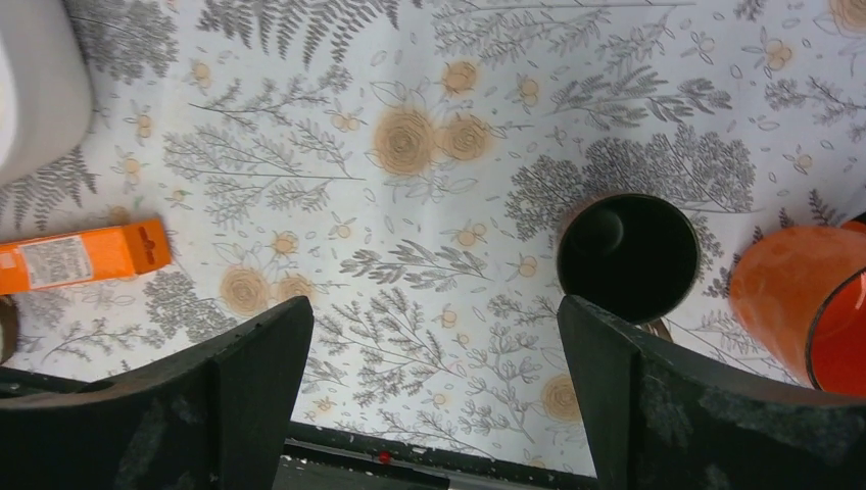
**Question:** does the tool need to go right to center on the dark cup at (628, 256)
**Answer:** Yep.

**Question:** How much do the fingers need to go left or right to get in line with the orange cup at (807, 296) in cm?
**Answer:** Right by 18.5 cm.

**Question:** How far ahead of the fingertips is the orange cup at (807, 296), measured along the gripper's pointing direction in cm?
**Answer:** 4.0 cm.

